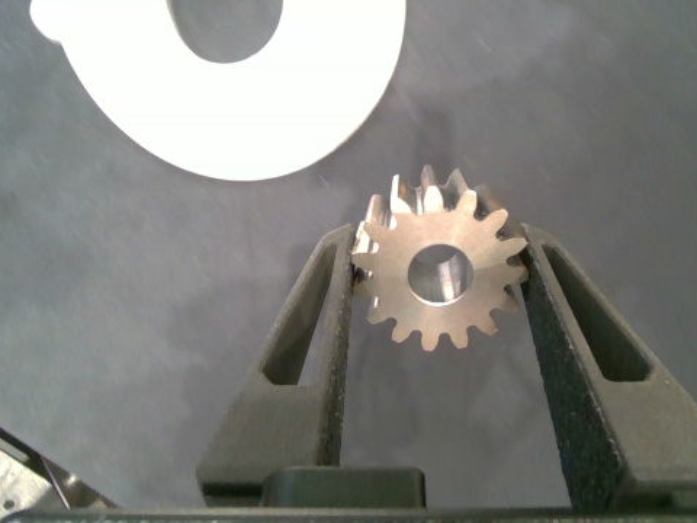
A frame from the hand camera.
farther from camera (the spot at pixel x=282, y=374 vs the spot at pixel x=443, y=299) ... spot at pixel x=443, y=299
depth to the spot at pixel x=339, y=284 (centimetres) ... 9.7
depth order the spot at pixel x=564, y=388 vs the spot at pixel x=638, y=39 - farther ... spot at pixel x=638, y=39
the spot at pixel x=217, y=499 z-depth (centimetres) ... 6.6
the spot at pixel x=292, y=217 depth value (centimetres) ... 21.7
the spot at pixel x=282, y=374 ↔ the spot at pixel x=292, y=217 distance (centimetres) ... 14.0
